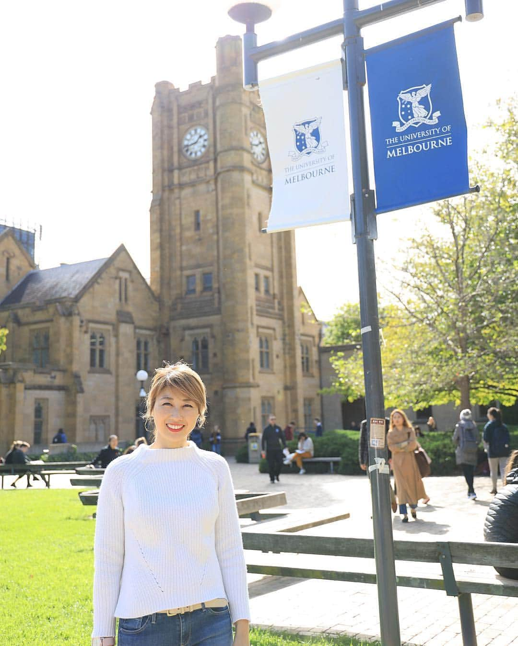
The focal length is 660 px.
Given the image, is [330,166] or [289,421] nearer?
[330,166]

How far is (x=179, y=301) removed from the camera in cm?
4303

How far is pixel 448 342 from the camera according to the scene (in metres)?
21.6

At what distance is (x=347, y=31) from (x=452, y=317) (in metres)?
17.8

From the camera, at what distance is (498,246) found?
21828 mm

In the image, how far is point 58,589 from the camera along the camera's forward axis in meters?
7.01

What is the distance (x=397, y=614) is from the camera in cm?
403

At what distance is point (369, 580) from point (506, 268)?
17.5 meters

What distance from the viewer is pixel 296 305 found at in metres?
44.6

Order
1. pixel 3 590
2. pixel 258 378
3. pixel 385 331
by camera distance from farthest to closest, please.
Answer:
pixel 258 378, pixel 385 331, pixel 3 590

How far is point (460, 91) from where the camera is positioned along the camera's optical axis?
14.4ft

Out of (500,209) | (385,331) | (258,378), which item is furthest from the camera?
(258,378)

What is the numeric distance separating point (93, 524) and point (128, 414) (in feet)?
90.6

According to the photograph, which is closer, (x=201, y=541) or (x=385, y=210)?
(x=201, y=541)

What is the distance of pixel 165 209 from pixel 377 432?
1644 inches

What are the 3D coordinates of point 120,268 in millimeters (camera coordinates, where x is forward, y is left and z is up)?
(40656, 8516, 3365)

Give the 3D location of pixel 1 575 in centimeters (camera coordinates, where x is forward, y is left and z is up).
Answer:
(770, 300, -295)

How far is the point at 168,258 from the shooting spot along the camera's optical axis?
144 feet

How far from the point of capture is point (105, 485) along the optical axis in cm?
277

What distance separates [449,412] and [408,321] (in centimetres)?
2323

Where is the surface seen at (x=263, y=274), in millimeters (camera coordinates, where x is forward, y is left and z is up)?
(43062, -297, 3158)

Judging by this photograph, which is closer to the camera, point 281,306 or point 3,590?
point 3,590

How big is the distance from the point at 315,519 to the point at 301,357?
40.4 m
